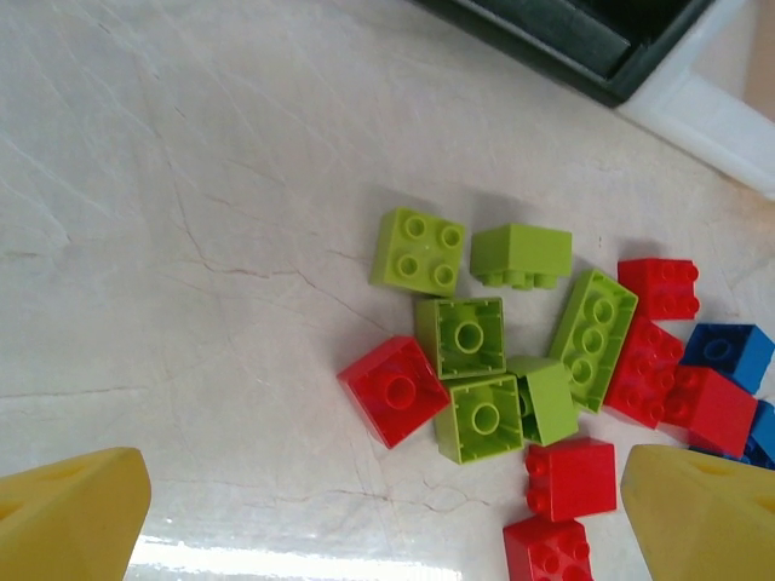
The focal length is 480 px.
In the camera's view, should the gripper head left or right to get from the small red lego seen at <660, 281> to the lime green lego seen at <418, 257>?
left
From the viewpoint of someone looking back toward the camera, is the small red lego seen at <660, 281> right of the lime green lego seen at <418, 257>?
no
